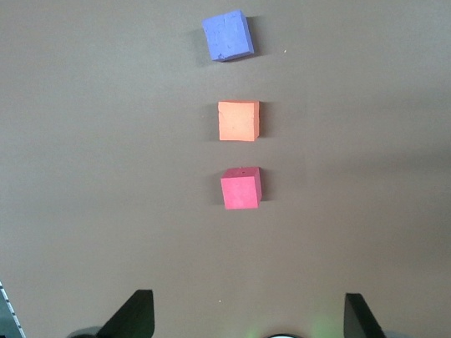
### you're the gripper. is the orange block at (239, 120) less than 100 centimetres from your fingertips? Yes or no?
yes

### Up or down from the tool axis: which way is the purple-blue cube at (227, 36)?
It's up.

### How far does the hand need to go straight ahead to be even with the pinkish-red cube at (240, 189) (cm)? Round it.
Around 41 centimetres forward.

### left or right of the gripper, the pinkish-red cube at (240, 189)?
Should be left.

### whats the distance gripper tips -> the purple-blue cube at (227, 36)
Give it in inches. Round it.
17 inches.

